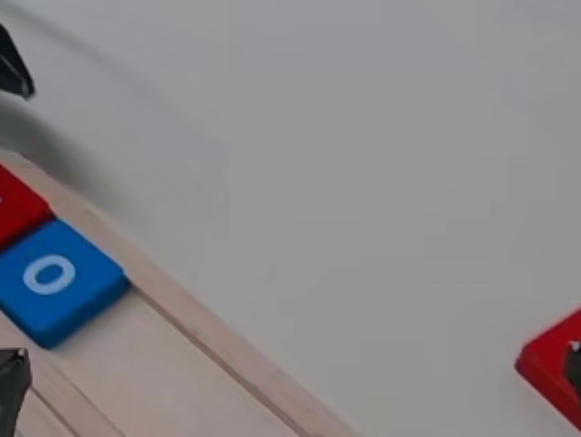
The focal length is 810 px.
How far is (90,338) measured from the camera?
0.698 feet

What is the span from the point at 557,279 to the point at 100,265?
13.6 centimetres

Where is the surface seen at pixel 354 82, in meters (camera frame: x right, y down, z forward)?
(0.023, -0.050, 0.310)

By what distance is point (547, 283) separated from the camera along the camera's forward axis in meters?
0.248

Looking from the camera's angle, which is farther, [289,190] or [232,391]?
[289,190]

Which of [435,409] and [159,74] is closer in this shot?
[435,409]

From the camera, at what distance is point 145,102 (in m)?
0.293

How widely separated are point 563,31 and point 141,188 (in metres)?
0.189

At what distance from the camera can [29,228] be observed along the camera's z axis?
23.1cm

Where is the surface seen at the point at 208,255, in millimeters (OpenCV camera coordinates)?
(-25, 11, 244)

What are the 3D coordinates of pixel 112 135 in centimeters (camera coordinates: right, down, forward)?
(-6.2, -2.9, 27.9)

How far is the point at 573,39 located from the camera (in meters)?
0.340

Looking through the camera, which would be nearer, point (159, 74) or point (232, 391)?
point (232, 391)

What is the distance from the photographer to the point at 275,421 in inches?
7.95

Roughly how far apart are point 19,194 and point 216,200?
0.062 metres

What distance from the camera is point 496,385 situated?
0.221 metres

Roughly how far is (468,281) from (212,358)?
0.272ft

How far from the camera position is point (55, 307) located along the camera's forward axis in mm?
210

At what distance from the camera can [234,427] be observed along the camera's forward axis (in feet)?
0.654

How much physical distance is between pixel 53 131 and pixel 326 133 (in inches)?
3.73

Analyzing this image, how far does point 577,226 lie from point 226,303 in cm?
11.7
